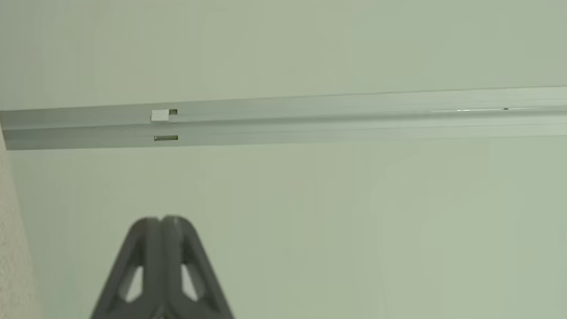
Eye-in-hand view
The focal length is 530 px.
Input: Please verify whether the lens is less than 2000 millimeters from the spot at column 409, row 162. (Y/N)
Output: Y
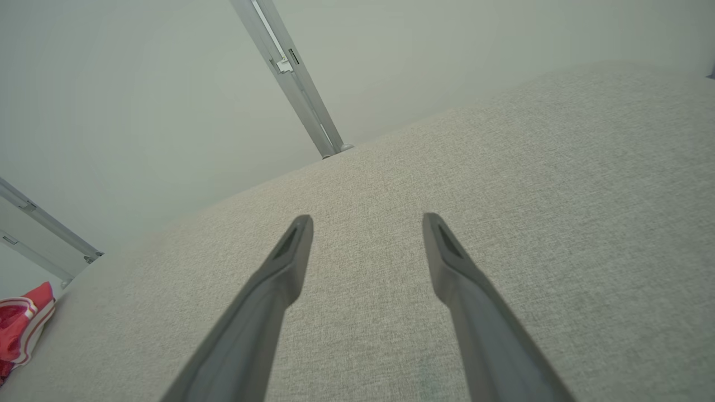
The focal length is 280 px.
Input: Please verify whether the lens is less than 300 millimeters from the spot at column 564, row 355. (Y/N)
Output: Y
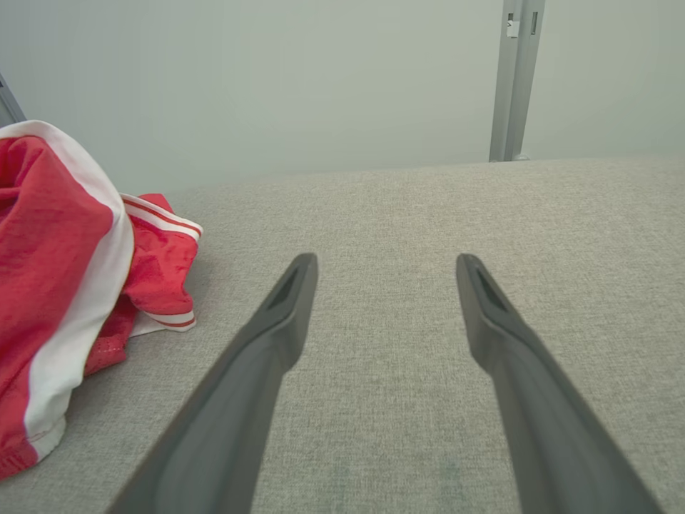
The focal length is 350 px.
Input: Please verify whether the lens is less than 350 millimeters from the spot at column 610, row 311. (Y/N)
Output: Y
